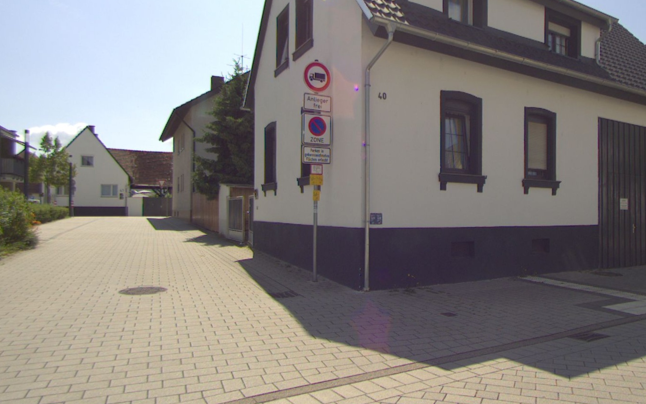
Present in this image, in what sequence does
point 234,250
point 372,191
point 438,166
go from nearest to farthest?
point 372,191 → point 438,166 → point 234,250

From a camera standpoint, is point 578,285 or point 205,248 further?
point 205,248

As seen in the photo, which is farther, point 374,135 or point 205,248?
point 205,248

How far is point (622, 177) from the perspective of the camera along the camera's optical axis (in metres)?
12.6

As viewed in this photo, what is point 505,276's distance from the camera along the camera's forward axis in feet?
32.8

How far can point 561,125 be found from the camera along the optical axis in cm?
1131

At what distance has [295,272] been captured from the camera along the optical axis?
10.3 metres

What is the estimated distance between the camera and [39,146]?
37.6 metres

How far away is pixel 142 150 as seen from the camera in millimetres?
72614

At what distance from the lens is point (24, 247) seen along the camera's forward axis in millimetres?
14931

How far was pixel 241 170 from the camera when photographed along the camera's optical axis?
2001 centimetres

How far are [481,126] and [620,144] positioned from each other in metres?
5.76

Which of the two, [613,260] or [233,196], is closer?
[613,260]

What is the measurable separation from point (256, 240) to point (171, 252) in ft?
8.03

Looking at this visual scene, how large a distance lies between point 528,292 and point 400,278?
237 centimetres

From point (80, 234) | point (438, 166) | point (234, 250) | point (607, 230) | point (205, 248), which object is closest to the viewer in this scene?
point (438, 166)

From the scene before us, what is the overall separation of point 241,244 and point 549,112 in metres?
10.7

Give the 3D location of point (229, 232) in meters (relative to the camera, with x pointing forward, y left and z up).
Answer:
(18.46, 3.53, -1.11)

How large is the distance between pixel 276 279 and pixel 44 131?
35162 mm

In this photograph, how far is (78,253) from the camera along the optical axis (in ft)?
45.3

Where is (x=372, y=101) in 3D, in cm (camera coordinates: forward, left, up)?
(863, -93, 178)

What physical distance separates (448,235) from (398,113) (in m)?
2.60

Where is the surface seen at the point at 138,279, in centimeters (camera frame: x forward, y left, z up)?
(956, 356, -146)
